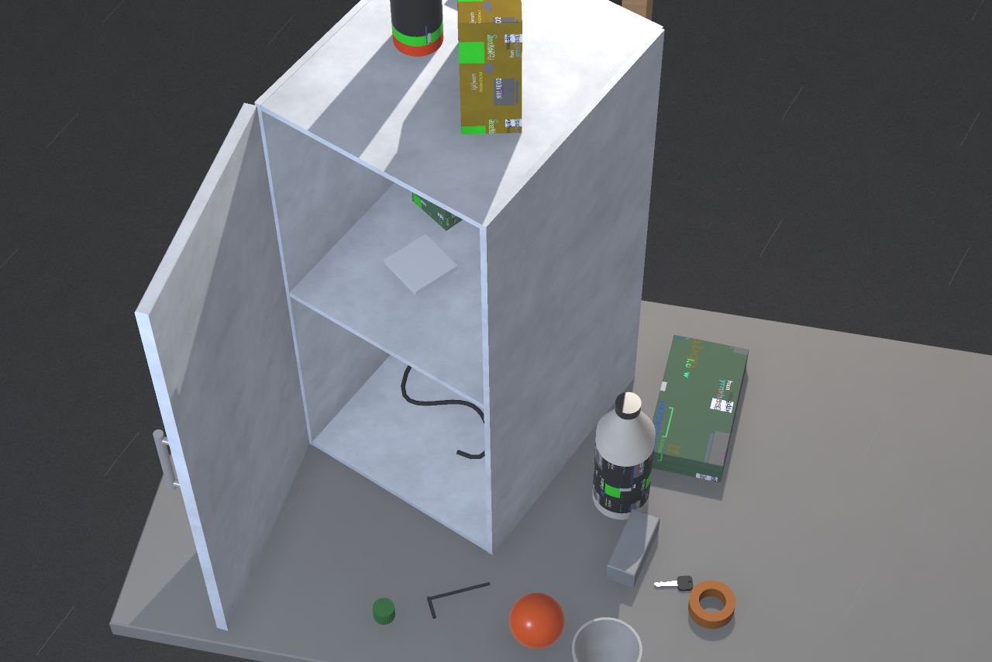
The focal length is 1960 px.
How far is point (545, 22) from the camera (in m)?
2.02
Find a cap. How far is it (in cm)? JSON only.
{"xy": [384, 611], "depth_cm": 230.3}
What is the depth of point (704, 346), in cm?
250.2
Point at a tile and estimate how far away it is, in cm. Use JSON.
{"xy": [421, 264], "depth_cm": 222.2}
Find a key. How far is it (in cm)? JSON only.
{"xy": [678, 583], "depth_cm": 234.0}
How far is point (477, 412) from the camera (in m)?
2.48
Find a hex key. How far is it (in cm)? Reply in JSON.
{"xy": [450, 593], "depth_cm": 233.4}
